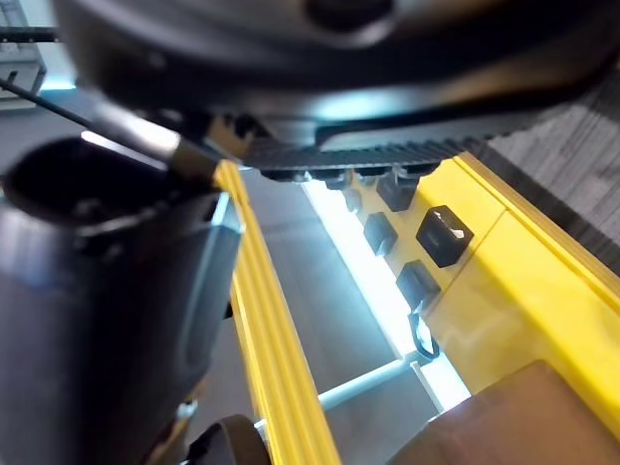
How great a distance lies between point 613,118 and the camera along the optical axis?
0.57 metres

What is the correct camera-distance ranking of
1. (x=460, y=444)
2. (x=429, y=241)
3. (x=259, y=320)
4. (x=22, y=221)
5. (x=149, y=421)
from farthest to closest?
(x=429, y=241)
(x=460, y=444)
(x=259, y=320)
(x=149, y=421)
(x=22, y=221)

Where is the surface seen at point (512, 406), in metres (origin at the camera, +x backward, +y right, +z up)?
(-0.486, 0.332, -0.284)

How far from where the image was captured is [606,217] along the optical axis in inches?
24.27

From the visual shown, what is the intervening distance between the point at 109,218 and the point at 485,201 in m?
0.70

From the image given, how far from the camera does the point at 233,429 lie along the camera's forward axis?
34.0 centimetres

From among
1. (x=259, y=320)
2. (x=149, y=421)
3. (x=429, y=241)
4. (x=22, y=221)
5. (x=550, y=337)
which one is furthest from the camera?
(x=429, y=241)

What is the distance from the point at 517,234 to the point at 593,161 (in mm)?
254

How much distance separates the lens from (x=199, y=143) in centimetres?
5.5

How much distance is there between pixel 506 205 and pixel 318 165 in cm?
64.1

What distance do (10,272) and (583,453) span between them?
27.68 inches

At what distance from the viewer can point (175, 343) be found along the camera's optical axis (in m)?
0.06

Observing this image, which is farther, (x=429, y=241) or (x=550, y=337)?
(x=429, y=241)

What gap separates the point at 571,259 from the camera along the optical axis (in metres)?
0.49

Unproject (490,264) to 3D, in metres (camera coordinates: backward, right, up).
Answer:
(-0.641, 0.387, -0.070)

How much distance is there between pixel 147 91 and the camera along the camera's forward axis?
0.159 ft

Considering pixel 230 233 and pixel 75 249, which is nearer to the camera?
pixel 75 249

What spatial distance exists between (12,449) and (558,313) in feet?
2.28

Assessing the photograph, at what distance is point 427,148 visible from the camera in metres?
0.06

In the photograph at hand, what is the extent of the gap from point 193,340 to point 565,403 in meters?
0.68

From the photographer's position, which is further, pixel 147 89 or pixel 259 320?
pixel 259 320

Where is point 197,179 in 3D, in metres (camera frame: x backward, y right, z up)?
(-0.057, -0.021, 0.010)

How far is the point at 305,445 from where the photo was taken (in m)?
0.25
